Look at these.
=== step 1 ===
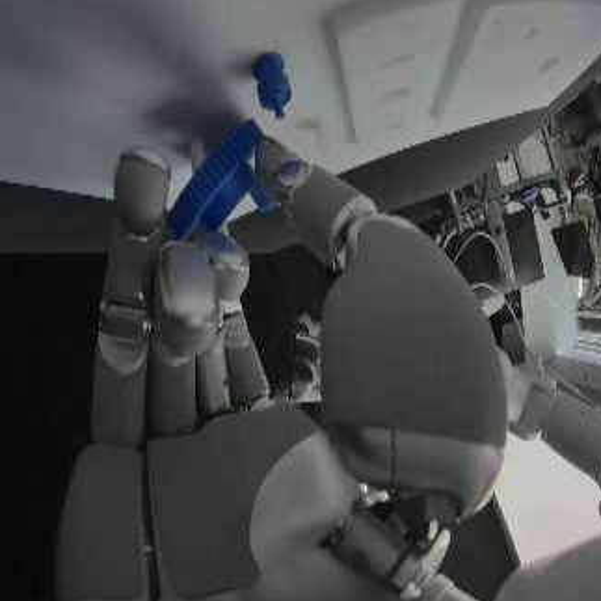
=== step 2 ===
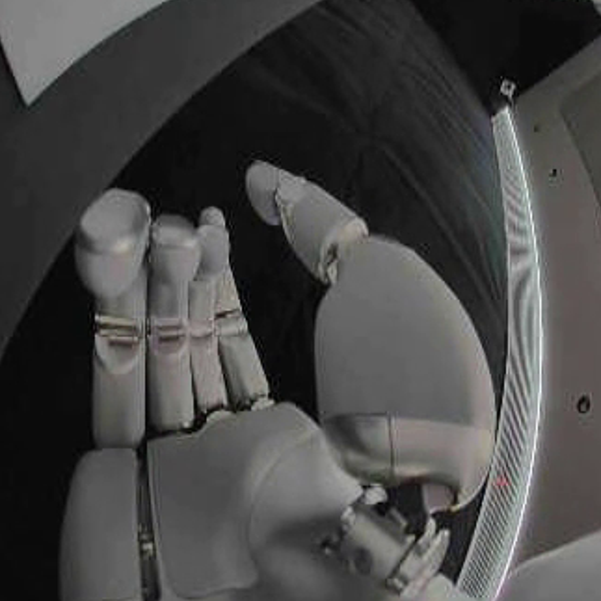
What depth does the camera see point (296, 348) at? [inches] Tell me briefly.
Roughly 23.8 inches from the viewpoint.
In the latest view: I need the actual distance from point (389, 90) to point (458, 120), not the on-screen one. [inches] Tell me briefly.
roughly 33.5 inches
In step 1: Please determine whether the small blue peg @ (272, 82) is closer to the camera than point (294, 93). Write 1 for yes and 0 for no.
1
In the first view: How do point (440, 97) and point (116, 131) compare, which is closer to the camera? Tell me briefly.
Point (116, 131).
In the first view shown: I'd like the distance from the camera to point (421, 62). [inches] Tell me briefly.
Approximately 3.6 inches.
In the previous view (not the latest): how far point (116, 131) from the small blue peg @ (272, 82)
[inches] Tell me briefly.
About 3.0 inches, straight-line.
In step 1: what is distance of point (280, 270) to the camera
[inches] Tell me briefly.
About 59.6 inches.
